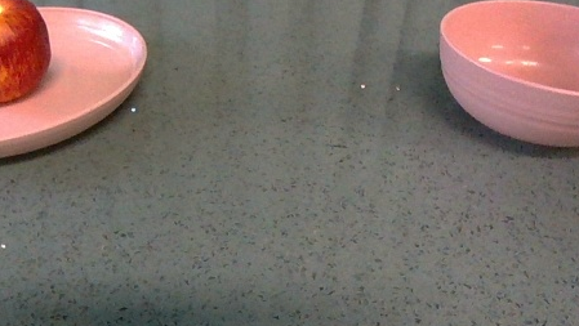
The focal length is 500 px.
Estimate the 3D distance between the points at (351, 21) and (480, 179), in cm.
23.3
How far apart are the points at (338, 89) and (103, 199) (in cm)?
19.4
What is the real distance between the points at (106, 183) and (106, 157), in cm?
2.5
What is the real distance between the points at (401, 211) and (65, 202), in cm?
18.2
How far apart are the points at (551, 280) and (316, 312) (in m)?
0.11
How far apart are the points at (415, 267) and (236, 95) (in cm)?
17.6
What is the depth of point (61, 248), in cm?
25.0
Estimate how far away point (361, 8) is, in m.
0.52
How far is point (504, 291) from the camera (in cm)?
22.7
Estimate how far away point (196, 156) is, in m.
0.31
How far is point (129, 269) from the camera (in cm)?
23.8
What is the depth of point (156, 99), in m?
0.36
